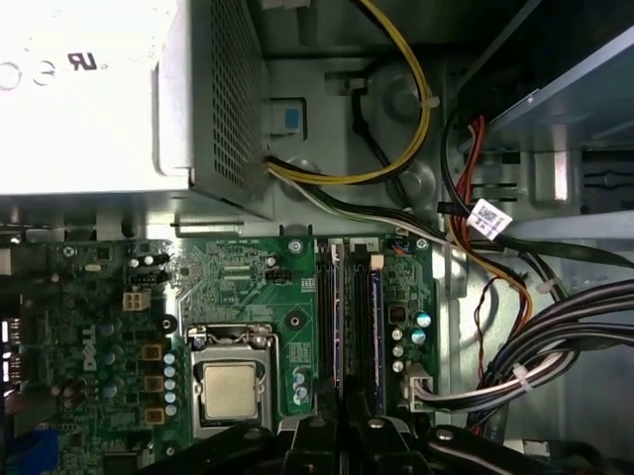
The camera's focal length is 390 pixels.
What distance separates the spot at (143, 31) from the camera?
Close to 8.5 cm.
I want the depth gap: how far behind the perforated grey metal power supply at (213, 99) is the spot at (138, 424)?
The spot at (138, 424) is farther by 12.1 cm.
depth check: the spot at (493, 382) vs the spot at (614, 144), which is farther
the spot at (614, 144)
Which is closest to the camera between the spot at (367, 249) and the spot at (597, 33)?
The spot at (597, 33).
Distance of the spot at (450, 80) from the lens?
22.9 cm or so.
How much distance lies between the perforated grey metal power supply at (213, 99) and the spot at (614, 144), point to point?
Looks like 23.2 cm.
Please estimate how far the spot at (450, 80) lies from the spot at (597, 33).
Roughly 11.9 cm.
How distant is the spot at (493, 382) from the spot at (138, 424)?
19.5 cm
